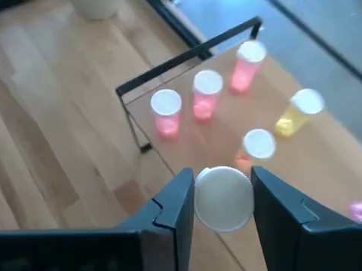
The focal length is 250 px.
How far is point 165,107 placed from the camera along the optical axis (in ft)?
0.71

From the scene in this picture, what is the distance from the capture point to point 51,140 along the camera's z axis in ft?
1.41

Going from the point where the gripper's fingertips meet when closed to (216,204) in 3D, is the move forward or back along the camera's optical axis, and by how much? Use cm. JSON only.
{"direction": "back", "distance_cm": 3.8}

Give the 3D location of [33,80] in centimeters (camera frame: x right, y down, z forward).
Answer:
(-27.6, -10.3, 47.9)

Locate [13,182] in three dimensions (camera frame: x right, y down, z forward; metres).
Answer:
(-0.260, 0.074, 0.400)

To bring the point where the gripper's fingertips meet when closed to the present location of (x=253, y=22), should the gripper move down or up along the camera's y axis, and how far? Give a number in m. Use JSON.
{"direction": "up", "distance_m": 0.163}

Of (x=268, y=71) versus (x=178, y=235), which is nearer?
(x=178, y=235)

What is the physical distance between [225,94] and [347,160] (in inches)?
6.29

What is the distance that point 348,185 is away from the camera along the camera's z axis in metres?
0.25

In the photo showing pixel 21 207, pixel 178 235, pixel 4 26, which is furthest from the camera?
pixel 4 26

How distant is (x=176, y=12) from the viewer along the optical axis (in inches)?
21.52

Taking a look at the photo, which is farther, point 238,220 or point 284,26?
point 284,26

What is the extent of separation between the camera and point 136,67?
49.8 cm

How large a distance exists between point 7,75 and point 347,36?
2095 mm

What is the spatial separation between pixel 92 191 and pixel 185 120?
213 millimetres

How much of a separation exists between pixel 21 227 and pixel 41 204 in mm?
39

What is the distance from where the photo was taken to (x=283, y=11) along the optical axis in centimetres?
181.4

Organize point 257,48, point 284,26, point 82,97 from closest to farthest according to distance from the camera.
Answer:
point 257,48, point 82,97, point 284,26

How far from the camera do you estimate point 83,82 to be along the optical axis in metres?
0.48

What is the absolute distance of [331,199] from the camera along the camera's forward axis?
0.24m

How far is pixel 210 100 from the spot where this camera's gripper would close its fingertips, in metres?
0.14

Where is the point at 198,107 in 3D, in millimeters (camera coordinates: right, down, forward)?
(19, -30, 257)

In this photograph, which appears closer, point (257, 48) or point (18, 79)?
point (257, 48)

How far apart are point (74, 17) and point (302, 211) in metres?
0.62

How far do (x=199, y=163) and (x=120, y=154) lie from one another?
0.20 meters

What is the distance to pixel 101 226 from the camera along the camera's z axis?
37.5cm

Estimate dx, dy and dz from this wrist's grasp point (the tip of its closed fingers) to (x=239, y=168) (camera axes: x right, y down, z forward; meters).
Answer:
(0.042, 0.015, 0.142)
